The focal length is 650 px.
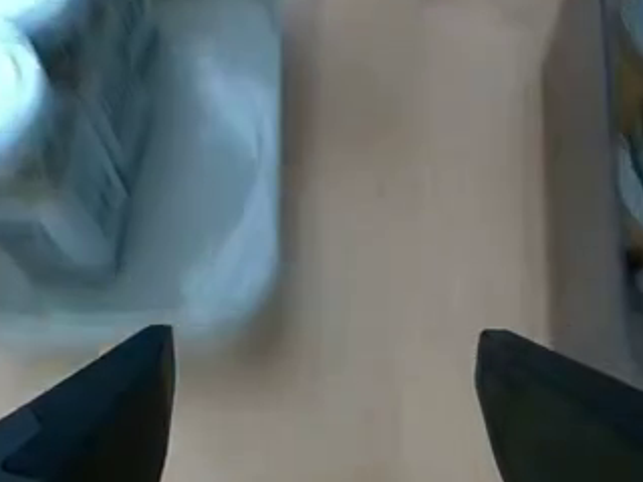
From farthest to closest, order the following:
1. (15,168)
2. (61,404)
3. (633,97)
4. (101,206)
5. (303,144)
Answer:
(303,144), (101,206), (633,97), (15,168), (61,404)

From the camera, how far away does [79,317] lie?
0.223 metres

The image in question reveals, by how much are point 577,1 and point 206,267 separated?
0.575ft

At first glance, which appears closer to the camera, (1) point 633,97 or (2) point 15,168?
(2) point 15,168

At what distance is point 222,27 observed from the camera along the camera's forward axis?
32.1 cm

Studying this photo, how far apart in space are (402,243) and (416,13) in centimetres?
12.1

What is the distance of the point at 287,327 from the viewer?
269 mm

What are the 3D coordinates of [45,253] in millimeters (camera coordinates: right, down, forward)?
(-98, 4, 223)

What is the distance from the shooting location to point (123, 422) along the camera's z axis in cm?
7.7

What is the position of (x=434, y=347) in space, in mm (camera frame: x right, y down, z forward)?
(44, 43, 266)

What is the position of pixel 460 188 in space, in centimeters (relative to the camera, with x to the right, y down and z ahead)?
(5.9, -2.3, 29.2)

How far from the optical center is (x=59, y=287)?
257 millimetres

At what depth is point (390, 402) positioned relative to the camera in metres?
0.258

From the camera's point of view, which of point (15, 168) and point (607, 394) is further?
point (15, 168)

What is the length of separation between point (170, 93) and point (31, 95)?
0.432ft

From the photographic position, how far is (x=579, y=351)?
0.771ft

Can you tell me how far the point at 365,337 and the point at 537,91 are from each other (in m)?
0.140

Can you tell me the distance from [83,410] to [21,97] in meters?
0.136

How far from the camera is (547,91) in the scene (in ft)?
0.980

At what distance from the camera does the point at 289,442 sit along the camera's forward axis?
25.2 cm

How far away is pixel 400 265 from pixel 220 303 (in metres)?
0.077

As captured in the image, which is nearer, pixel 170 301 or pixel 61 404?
pixel 61 404

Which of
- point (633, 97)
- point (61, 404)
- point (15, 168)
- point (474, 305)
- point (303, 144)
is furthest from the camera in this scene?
point (303, 144)
